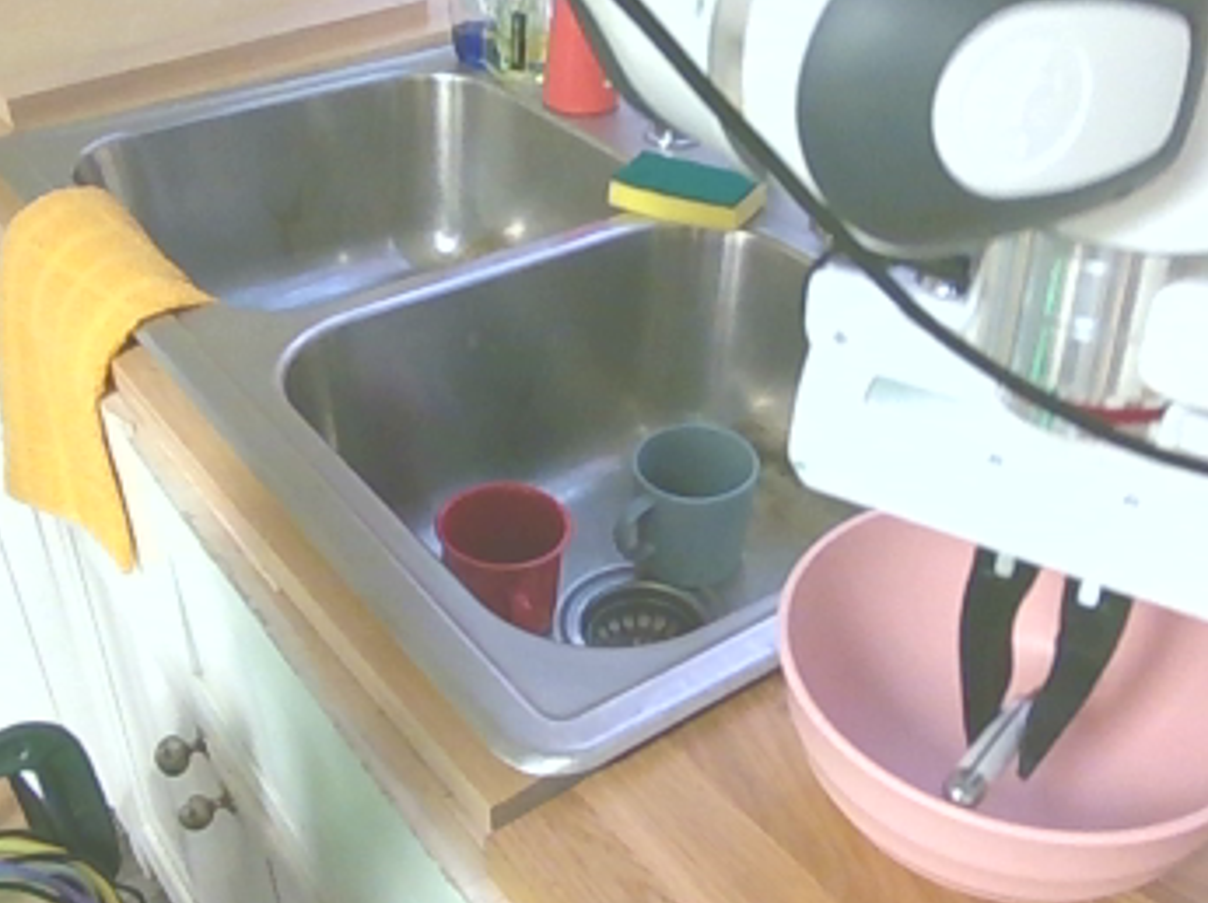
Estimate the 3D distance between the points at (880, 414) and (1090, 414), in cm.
7.8
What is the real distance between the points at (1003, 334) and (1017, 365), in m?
0.010
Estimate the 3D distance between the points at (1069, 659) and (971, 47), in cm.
24.5
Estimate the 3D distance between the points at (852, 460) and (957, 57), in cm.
20.1
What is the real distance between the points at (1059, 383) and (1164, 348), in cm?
3.1
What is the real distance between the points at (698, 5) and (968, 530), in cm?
20.9
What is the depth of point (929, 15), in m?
0.309
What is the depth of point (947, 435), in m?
0.465
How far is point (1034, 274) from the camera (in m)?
0.398
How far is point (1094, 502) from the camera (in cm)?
44.2
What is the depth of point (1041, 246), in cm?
39.4
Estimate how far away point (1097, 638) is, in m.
0.468
